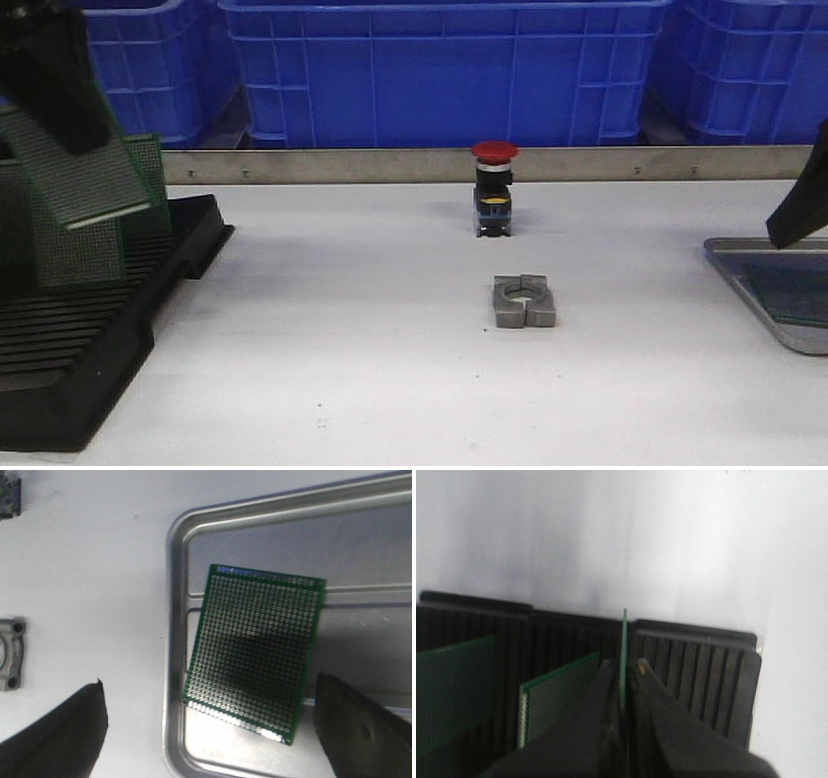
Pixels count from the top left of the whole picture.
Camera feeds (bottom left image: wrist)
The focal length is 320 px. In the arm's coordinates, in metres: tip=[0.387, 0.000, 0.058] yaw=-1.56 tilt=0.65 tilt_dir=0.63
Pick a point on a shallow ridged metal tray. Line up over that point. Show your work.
Shallow ridged metal tray: pixel (177, 631)
Spot straight below the gripper: (249, 692)
Error right in the picture ≈ -0.040 m
Error up in the picture ≈ 0.033 m
Picture right, in the arm's axes = (cos(yaw), sin(yaw)) = (cos(-1.56), sin(-1.56)) = (0.011, -1.000)
Picture up, in the arm's axes = (-sin(yaw), cos(yaw)) = (1.000, 0.011)
Move = error right × picture right + error up × picture up = -0.040 × (0.011, -1.000) + 0.033 × (1.000, 0.011) = (0.033, 0.040) m
Target = tip + move = (0.387, 0.000) + (0.033, 0.040) = (0.420, 0.040) m
Distance to move = √(0.033² + 0.040²) = 0.052 m
Lined up before moving (within 0.02 m)? 0.052 ≥ 0.02, so no
